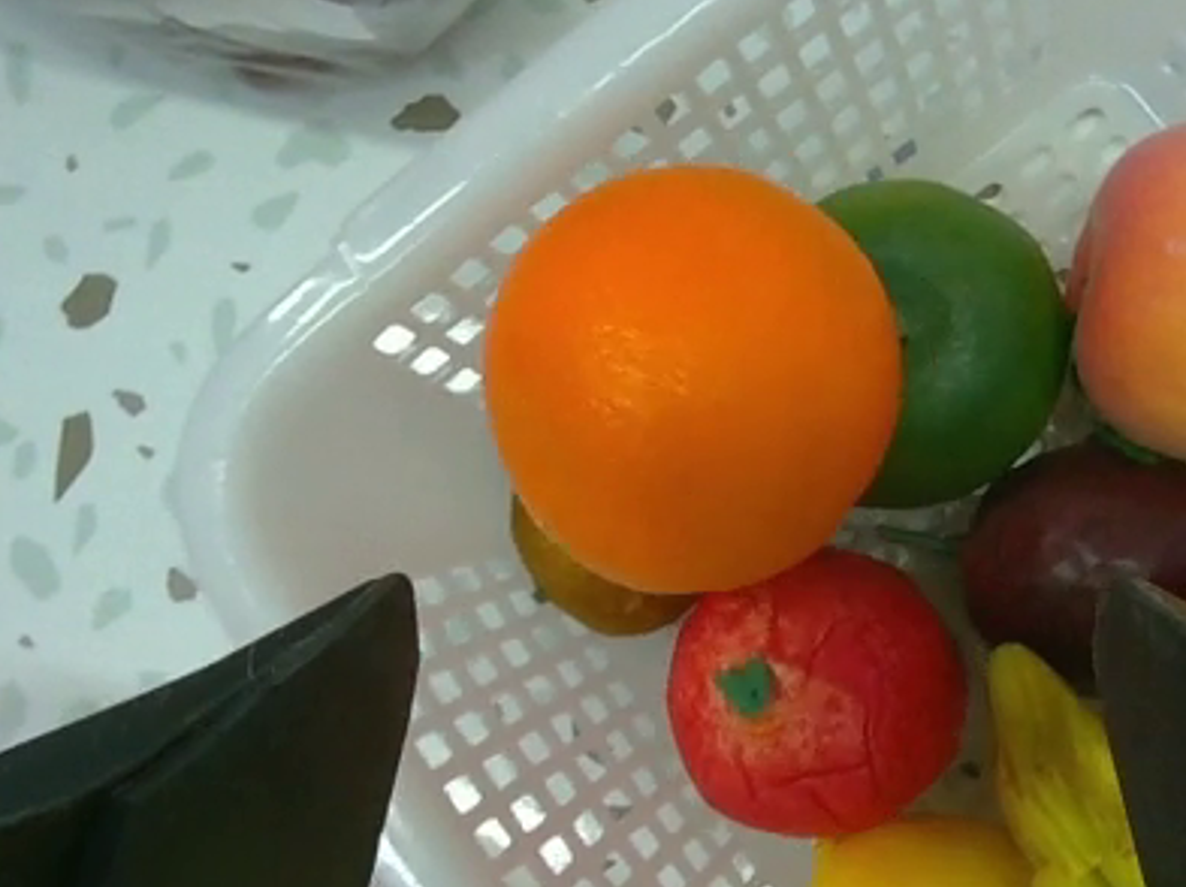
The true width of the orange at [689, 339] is 72mm.
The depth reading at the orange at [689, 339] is 189mm.
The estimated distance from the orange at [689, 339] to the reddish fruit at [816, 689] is 85mm.
